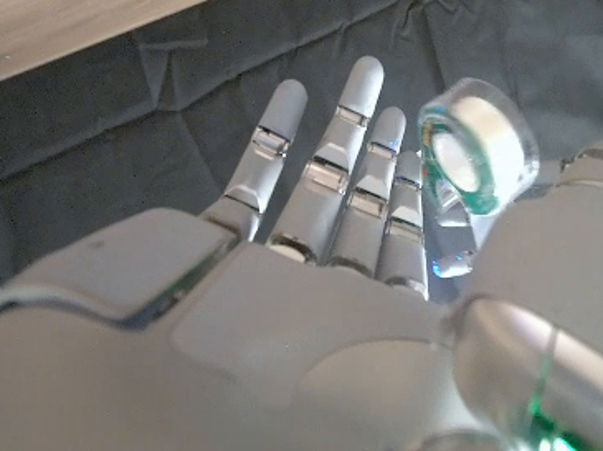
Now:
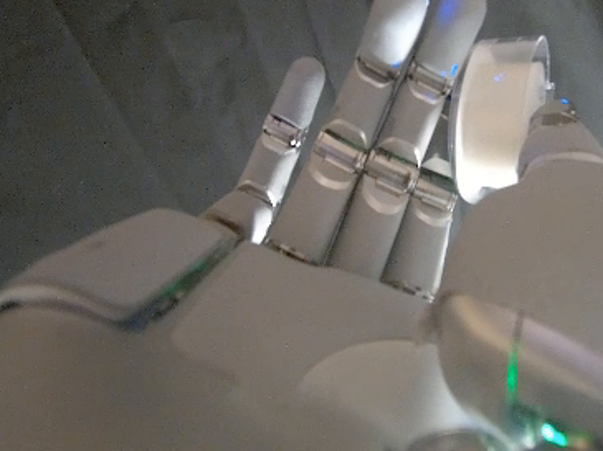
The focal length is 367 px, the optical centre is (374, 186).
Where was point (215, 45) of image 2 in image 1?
[308, 145]
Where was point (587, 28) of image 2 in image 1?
out of view
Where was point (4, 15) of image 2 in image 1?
[152, 144]
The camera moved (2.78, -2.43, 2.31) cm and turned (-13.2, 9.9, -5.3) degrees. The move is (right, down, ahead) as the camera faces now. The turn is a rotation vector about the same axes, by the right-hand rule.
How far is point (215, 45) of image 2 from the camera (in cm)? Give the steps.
Match in image 1: (308, 145)
Lens distortion: small, but non-square pixels can throw off triangulation
Depth ≈ 49.9 cm
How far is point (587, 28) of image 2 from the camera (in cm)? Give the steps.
Match in image 1: out of view, so can't triangulate
Depth ≈ 58.3 cm
